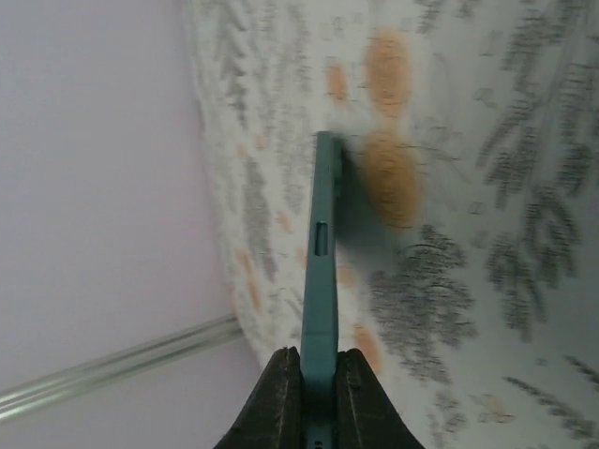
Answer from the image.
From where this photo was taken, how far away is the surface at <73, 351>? 22.5 in
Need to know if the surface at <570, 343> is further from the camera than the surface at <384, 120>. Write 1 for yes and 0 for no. 0
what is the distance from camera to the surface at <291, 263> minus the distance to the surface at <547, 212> 8.3 in
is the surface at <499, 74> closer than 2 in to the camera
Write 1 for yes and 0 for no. 0
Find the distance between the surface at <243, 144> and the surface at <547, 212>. 11.1 in
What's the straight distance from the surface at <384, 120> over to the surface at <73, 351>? 22.9 in
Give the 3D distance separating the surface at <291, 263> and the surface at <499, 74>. 8.9 in
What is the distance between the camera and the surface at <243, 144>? 13.9 in
